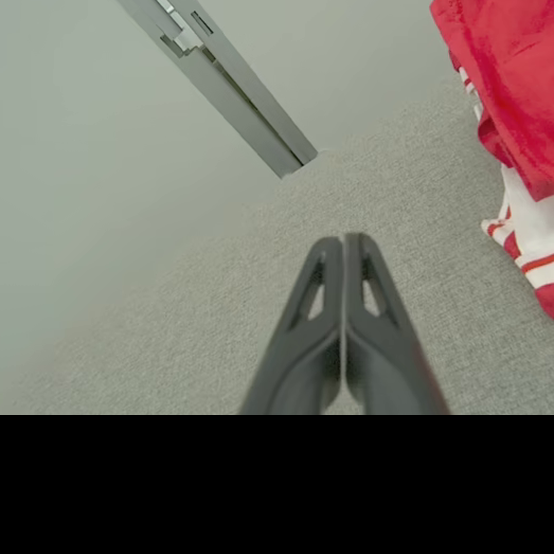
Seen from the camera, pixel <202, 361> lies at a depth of 33.7cm.
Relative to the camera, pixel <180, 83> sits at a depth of 75.2cm.
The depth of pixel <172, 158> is 81.9cm.
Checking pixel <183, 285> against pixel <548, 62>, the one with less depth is pixel <548, 62>.
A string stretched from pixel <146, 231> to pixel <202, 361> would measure 58.7cm.
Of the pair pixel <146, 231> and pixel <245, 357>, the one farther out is pixel <146, 231>.
